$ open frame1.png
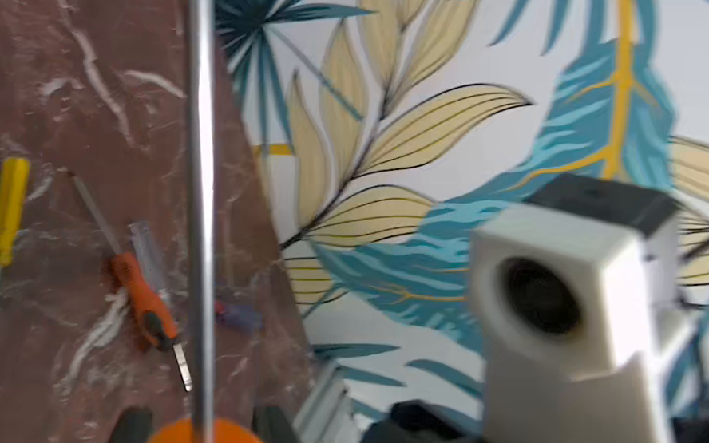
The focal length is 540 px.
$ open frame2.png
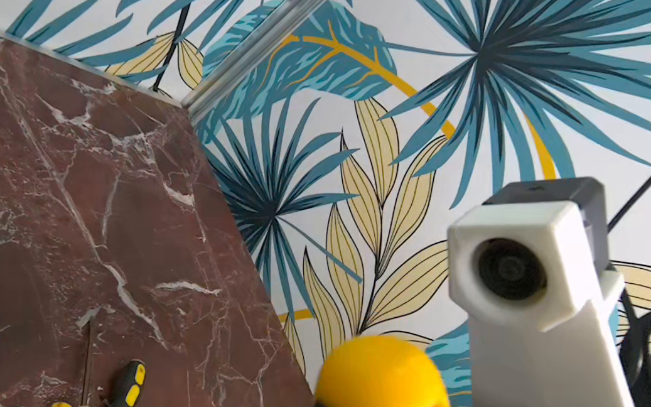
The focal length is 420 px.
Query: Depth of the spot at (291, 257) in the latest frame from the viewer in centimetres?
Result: From the lens, the spot at (291, 257) in the latest frame is about 77.2cm away.
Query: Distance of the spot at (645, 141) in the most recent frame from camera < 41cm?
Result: nope
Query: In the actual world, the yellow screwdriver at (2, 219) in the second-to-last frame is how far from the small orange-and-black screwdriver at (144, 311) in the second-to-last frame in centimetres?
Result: Between the yellow screwdriver at (2, 219) in the second-to-last frame and the small orange-and-black screwdriver at (144, 311) in the second-to-last frame, the distance is 14.4cm.
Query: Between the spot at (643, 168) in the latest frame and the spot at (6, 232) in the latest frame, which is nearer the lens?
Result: For the spot at (6, 232) in the latest frame versus the spot at (643, 168) in the latest frame, closer to the camera is the spot at (6, 232) in the latest frame.
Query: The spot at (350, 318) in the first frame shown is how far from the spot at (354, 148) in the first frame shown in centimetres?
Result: distance from the spot at (354, 148) in the first frame shown to the spot at (350, 318) in the first frame shown is roughly 22.3cm
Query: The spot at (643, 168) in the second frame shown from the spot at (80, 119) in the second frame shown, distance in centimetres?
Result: The estimated distance from the spot at (80, 119) in the second frame shown to the spot at (643, 168) in the second frame shown is 72.2cm.
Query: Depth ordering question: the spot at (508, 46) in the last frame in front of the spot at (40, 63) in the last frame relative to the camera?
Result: nope
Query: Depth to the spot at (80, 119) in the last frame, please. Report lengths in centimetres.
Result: The image puts the spot at (80, 119) in the last frame at a depth of 51.7cm.
